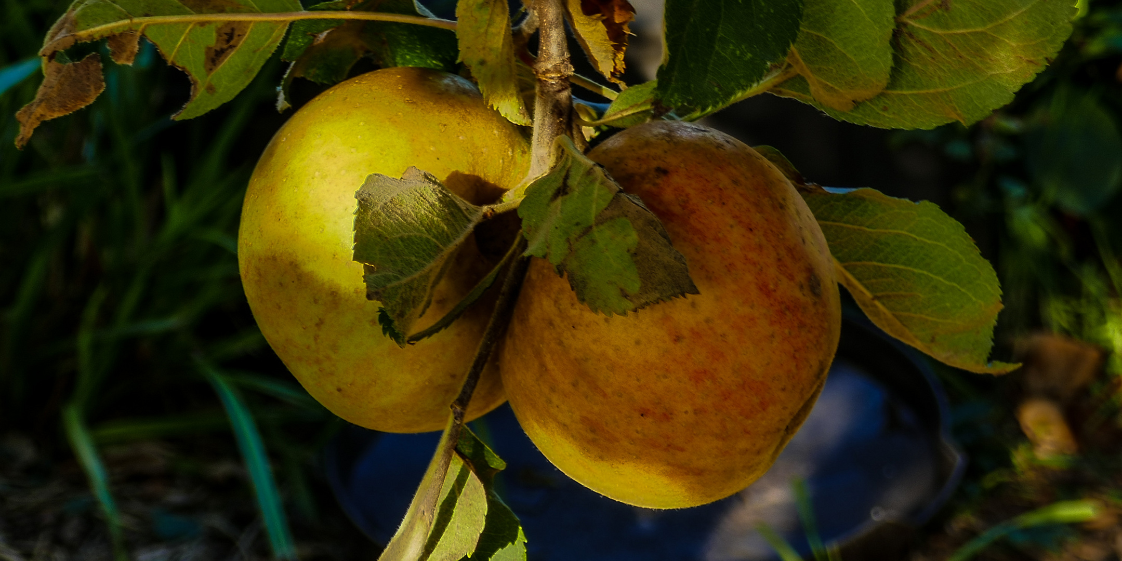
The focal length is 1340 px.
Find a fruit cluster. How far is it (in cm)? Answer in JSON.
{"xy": [552, 350], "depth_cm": 25.3}
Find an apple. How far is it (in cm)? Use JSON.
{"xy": [681, 350], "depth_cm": 24.6}
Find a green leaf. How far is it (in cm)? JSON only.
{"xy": [914, 274], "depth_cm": 28.3}
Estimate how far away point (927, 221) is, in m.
0.278
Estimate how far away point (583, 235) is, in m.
0.228
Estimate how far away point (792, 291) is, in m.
0.251
